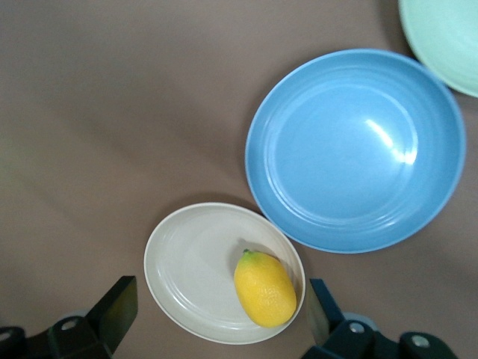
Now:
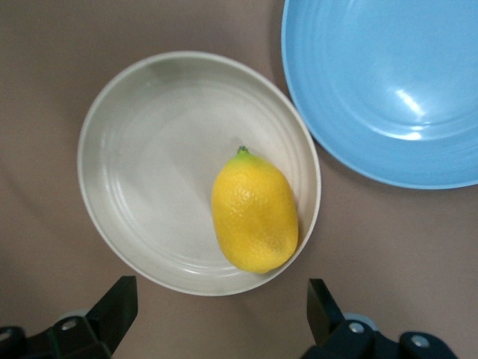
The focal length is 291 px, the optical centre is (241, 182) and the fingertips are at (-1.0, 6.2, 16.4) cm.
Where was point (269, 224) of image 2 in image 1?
[276, 296]
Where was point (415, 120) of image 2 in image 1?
[339, 215]
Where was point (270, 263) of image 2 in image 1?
[282, 320]
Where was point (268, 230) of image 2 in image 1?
[276, 300]
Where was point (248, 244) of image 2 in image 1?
[264, 312]
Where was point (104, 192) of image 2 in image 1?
[164, 289]
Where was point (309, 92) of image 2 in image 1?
[274, 208]
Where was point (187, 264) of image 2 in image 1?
[231, 323]
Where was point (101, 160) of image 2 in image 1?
[158, 269]
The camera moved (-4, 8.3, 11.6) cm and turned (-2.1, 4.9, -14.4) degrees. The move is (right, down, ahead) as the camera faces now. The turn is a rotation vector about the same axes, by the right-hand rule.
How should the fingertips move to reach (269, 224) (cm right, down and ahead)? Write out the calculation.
Same point in image 1: (276, 296)
Lens distortion: small
Without the rotation = (276, 296) rotated by (2.1, -4.9, 14.4) degrees = (223, 286)
Shift in y = 286 - 224 = 62 px
Pixels from centre = 286 - 182 = 104 px
Depth = (focal length * move down - pixels from centre * move ahead) / shift = (291 * 8.3 - 104 * 11.6) / 62 = (2415.3 - 1206.4) / 62 = 1208.9 / 62 = 19.5 cm
Right of the camera = (x - centre x) * depth / focal length = (269 - 241) * 19.5 / 291 = 1.9 cm
Down from the camera = (y - centre y) * depth / focal length = (224 - 182) * 19.5 / 291 = 2.8 cm
Offset = (right, down, depth) - fingertips = (1.9, 2.8, 19.5) - (-1.0, 6.2, 16.4) = (2.9, -3.4, 3.1) cm
Between the fingers? no
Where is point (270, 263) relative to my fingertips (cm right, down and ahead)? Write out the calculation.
Same point in image 1: (282, 320)
Lens distortion: small
Without the rotation = (282, 320) rotated by (2.1, -4.9, 14.4) degrees = (223, 309)
Shift in x = 223 - 270 = -47 px
Pixels from centre = 223 - 241 = -18 px
Depth = (focal length * move right - pixels from centre * move ahead) / shift = (291 * (-4) - (-18) * 11.6) / (-47) = (-1164 - (-208.8)) / (-47) = -955.2 / (-47) = 20.3 cm
Right of the camera = (x - centre x) * depth / focal length = (270 - 241) * 20.3 / 291 = 2.0 cm
Down from the camera = (y - centre y) * depth / focal length = (263 - 182) * 20.3 / 291 = 5.7 cm
Offset = (right, down, depth) - fingertips = (2.0, 5.7, 20.3) - (-1.0, 6.2, 16.4) = (3.0, -0.5, 3.9) cm
Between the fingers? no
